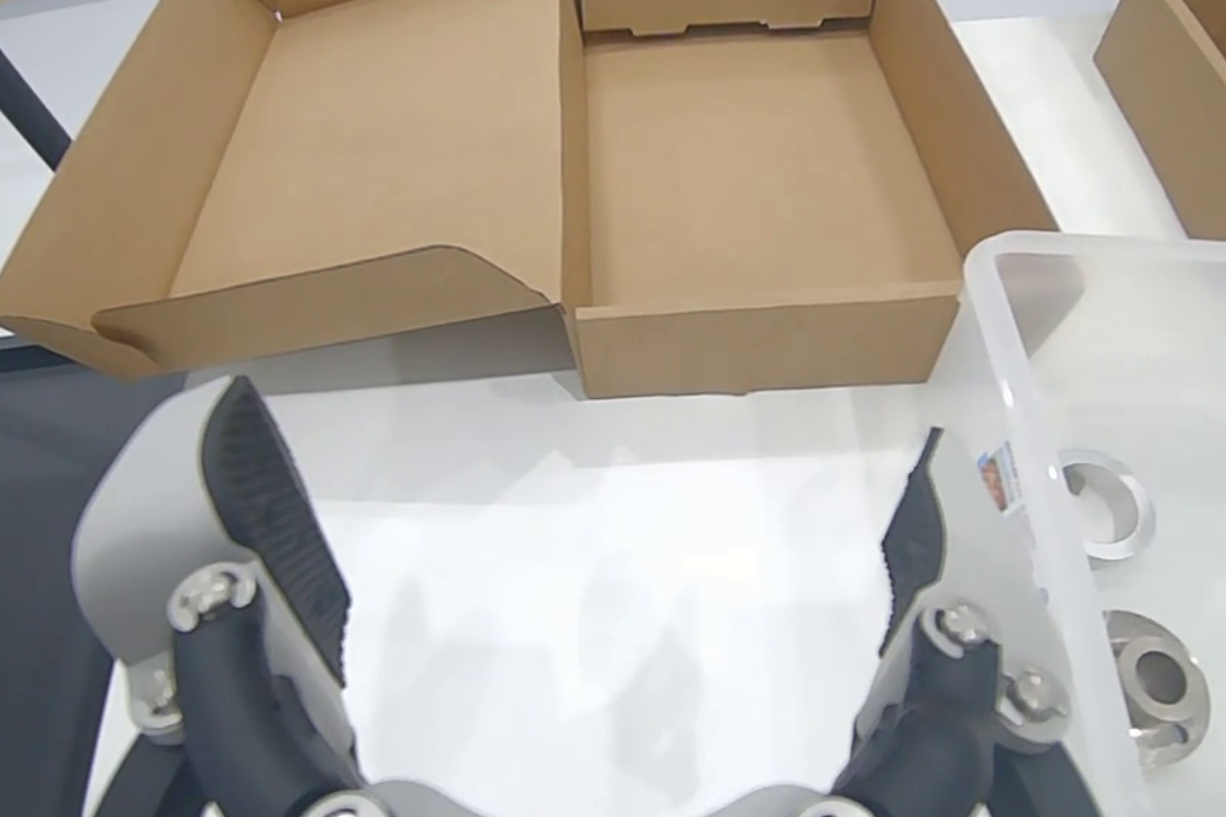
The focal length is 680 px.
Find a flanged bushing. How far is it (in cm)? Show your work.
Position in the image: (1157, 680)
Opposite edges: (1146, 618), (1182, 758)
Size in pixels = √((1182 − 1146)² + (758 − 618)²) = 145 px
Real size ≈ 5.1 cm
Distance from the camera = focal length × real size ÷ size in pixels = 680 × 5.1 ÷ 145 = 23.9 cm
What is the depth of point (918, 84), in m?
0.395
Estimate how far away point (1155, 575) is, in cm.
26.9
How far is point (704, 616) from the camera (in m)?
0.272
